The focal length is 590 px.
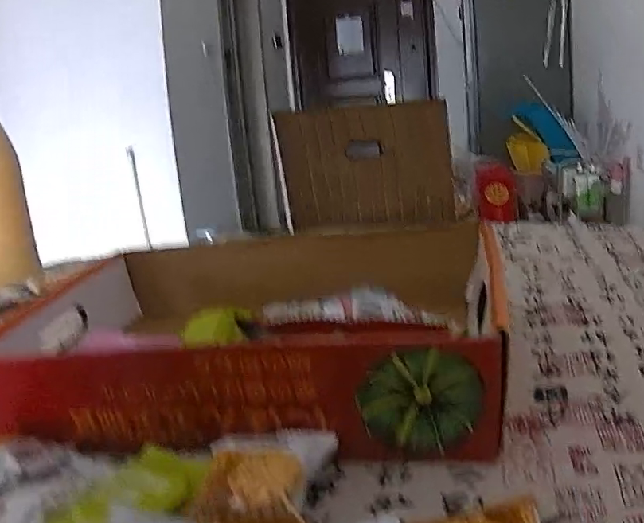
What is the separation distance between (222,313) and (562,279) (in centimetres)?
30.7

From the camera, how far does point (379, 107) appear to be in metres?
1.33

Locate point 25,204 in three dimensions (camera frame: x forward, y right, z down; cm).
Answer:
(80.0, -43.7, -10.4)

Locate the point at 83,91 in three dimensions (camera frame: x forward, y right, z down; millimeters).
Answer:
(2877, -1257, -948)

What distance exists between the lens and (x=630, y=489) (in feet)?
0.75

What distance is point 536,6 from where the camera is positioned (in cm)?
276.2

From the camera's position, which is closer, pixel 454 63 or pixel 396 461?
pixel 396 461

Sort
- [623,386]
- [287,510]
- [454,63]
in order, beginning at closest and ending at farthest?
1. [287,510]
2. [623,386]
3. [454,63]

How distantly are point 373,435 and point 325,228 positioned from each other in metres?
1.05

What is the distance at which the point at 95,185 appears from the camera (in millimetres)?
3011

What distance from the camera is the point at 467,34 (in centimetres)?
291.4

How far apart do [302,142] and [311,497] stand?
1110mm

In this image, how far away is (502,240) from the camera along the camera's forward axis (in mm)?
677

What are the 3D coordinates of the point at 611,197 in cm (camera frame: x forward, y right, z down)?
(199.8, 104.2, -27.9)

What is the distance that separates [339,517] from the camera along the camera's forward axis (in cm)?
24.3

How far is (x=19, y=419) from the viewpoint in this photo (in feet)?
1.05

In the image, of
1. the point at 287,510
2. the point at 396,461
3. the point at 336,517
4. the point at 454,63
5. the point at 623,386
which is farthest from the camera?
the point at 454,63

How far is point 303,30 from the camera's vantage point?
4729 millimetres

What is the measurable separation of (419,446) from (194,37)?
10.687ft

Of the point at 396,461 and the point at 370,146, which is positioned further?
the point at 370,146

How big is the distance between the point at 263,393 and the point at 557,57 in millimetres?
3048

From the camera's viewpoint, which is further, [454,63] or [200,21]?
[454,63]
